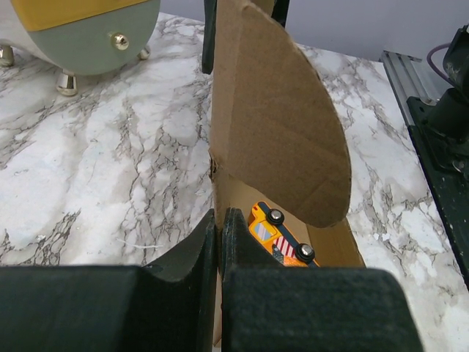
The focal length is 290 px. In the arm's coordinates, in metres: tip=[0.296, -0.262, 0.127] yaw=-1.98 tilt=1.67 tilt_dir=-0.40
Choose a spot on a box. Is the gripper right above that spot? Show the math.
Box: pixel (279, 152)
Where the gripper would land: (223, 215)
Error right in the picture ~ 0.017 m
Error up in the picture ~ -0.009 m, ignoring height (the point only appears above the landing spot because of the viewpoint)
Picture right, in the arm's axes = (cos(yaw), sin(yaw)) = (cos(-1.98), sin(-1.98)) = (-0.398, -0.917)
Picture up, in the arm's axes = (-sin(yaw), cos(yaw)) = (0.917, -0.398)
Move = error right * picture right + error up * picture up = 0.017 * (-0.398, -0.917) + (-0.009) * (0.917, -0.398) = (-0.015, -0.012) m
Target = tip + move = (0.296, -0.262) + (-0.015, -0.012) = (0.281, -0.274) m
Length of the move = sqrt((-0.015)**2 + (-0.012)**2) = 0.019 m
Lined up (within 0.02 m)? 0.019 < 0.02, so yes
